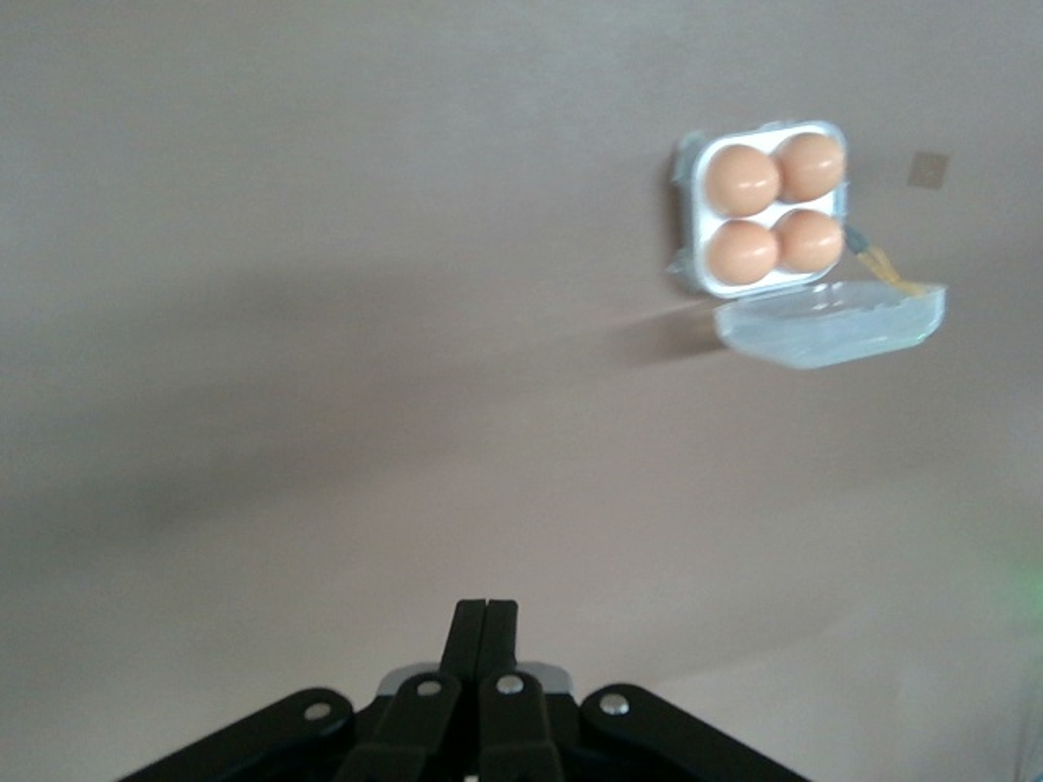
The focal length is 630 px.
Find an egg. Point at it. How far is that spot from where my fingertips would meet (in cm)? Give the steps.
Where the fingertips would meet: pixel (486, 636), depth ~ 16.4 cm
Egg: pixel (740, 183), depth ~ 36.9 cm
Forward = object depth - fingertip depth = 36.9 - 16.4 = 20.5 cm
Right of the fingertips ~ 13.6 cm
Down from the fingertips ~ -18.8 cm
Straight-line distance = sqrt(forward**2 + right**2 + down**2) = sqrt(20.5**2 + 13.6**2 + (-18.8)**2) = 31.0 cm
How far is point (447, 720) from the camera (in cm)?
10.8
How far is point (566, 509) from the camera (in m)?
0.480
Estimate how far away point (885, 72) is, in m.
0.420
